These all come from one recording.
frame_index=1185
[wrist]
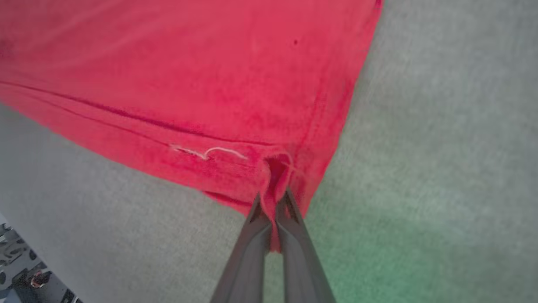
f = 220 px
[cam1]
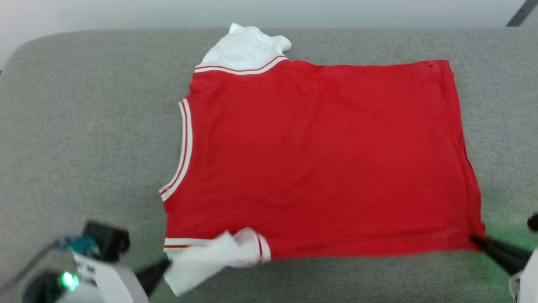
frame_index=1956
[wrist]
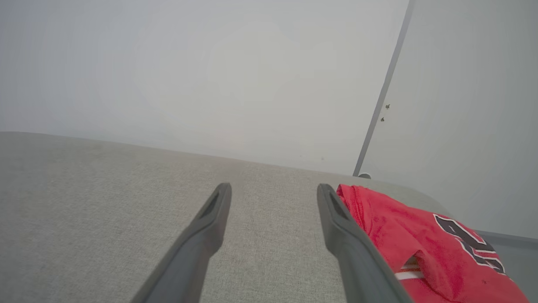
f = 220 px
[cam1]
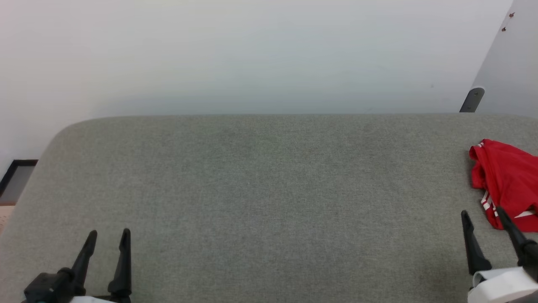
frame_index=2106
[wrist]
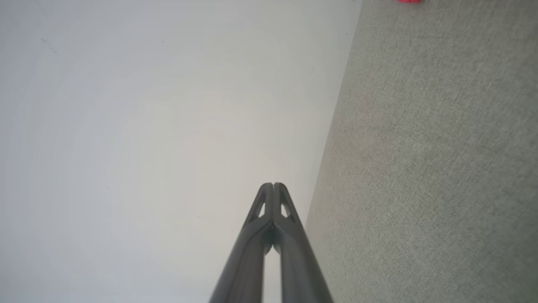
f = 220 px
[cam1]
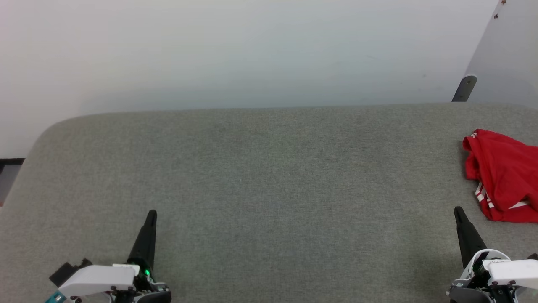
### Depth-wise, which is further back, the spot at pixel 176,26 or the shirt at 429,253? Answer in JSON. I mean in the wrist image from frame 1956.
{"result": "spot at pixel 176,26"}

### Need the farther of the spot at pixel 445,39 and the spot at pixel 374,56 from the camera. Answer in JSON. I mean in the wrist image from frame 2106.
{"result": "spot at pixel 374,56"}

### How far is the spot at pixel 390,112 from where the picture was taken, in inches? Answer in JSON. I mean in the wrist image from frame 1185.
{"result_in": 4.1}

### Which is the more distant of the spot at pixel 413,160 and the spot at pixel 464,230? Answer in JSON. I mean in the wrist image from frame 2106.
{"result": "spot at pixel 413,160"}

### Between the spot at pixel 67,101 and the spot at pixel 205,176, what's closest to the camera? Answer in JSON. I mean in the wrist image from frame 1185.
{"result": "spot at pixel 205,176"}

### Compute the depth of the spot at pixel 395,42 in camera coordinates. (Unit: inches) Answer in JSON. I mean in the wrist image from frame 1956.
{"result_in": 18.9}

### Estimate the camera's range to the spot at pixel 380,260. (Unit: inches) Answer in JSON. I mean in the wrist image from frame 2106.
{"result_in": 8.1}

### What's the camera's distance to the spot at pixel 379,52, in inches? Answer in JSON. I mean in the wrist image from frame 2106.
{"result_in": 9.2}

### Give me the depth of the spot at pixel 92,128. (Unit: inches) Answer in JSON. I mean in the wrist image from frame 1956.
{"result_in": 22.5}

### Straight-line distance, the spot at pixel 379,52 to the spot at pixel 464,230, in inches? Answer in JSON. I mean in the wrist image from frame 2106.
{"result_in": 7.4}

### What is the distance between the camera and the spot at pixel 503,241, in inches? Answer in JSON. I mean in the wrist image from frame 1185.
{"result_in": 3.4}

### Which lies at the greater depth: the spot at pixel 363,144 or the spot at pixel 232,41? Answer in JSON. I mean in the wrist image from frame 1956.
{"result": "spot at pixel 363,144"}

